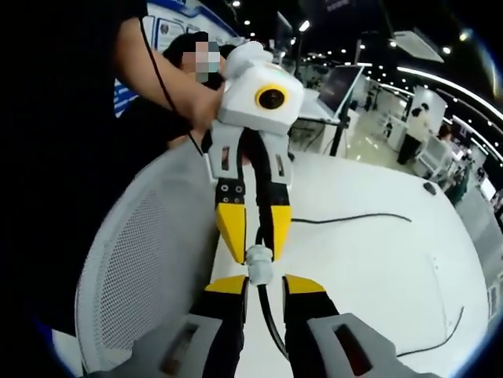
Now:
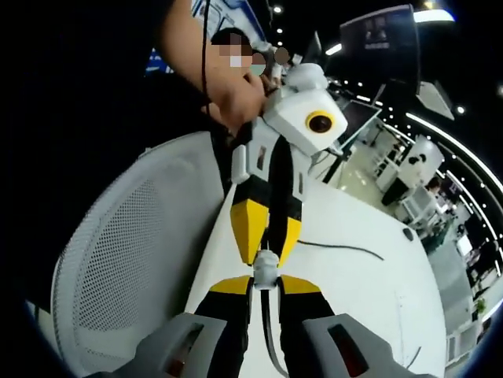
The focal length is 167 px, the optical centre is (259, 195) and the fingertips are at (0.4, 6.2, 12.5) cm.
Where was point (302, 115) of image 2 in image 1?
[250, 97]
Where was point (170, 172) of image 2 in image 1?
[164, 186]
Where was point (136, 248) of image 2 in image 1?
[149, 260]
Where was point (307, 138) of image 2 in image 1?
[266, 117]
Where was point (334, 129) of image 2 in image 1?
[289, 99]
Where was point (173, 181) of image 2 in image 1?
[169, 194]
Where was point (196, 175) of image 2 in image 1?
[191, 182]
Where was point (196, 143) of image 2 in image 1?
[182, 154]
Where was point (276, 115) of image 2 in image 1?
[226, 109]
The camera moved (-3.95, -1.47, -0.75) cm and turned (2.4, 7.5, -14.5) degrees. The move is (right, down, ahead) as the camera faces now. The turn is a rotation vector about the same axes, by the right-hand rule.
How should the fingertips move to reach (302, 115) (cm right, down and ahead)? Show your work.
In image 1: (250, 97)
Lens distortion: large, but it mostly cancels out here
With the camera's turn undone = (250, 97) rotated by (-2.4, -7.5, 14.5) degrees = (252, 104)
Disparity in x = 252 - 302 = -50 px
Pixels from centre = 252 - 259 = -7 px
Depth = (focal length · move right - pixels from centre · move ahead) / disparity = (167 · (-3.95) - (-7) · (-0.75)) / (-50) = (-659.65 - 5.25) / (-50) = -664.9 / (-50) = 13.3 cm
Right of the camera ≈ 3.9 cm
Down from the camera ≈ -7.1 cm
From the fingertips = (right, down, depth) - fingertips = (3.9, -7.1, 13.3) - (0.4, 6.2, 12.5) = (3.5, -13.3, 0.8) cm
Between the fingers? no
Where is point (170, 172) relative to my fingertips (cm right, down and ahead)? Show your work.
In image 1: (164, 186)
Lens distortion: large, but it mostly cancels out here
With the camera's turn undone = (164, 186) rotated by (-2.4, -7.5, 14.5) degrees = (138, 164)
Disparity in x = 138 - 170 = -32 px
Pixels from centre = 138 - 259 = -121 px
Depth = (focal length · move right - pixels from centre · move ahead) / disparity = (167 · (-3.95) - (-121) · (-0.75)) / (-32) = (-659.65 - 90.75) / (-32) = -750.4 / (-32) = 23.4 cm
Right of the camera ≈ -13.9 cm
Down from the camera ≈ -3.7 cm
From the fingertips = (right, down, depth) - fingertips = (-13.9, -3.7, 23.4) - (0.4, 6.2, 12.5) = (-14.3, -9.9, 10.9) cm
Between the fingers? no
